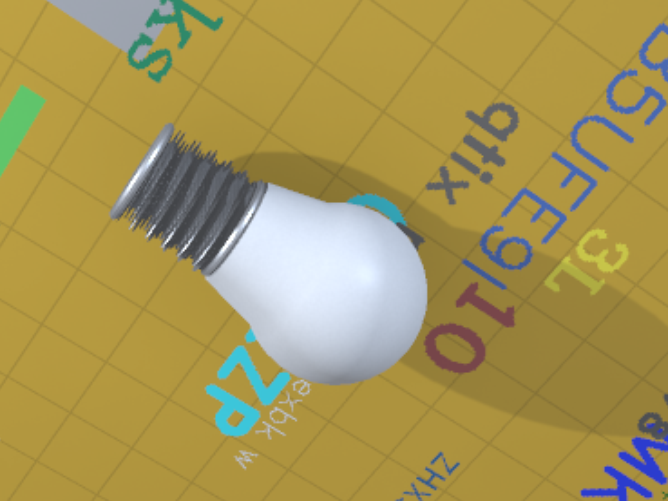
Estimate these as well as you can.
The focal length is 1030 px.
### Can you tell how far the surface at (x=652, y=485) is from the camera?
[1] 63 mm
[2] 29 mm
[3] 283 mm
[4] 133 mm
3

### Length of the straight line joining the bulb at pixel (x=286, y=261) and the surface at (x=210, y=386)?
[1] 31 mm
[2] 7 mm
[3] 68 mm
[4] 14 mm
3

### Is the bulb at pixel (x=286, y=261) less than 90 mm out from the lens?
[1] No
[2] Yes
1

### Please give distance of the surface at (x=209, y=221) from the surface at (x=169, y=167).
14 mm

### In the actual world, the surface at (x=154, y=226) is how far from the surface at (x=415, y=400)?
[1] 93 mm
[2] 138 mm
1

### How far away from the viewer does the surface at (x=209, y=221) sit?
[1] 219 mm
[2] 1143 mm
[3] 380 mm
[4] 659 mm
1

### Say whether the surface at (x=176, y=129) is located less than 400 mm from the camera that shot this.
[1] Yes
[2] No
1

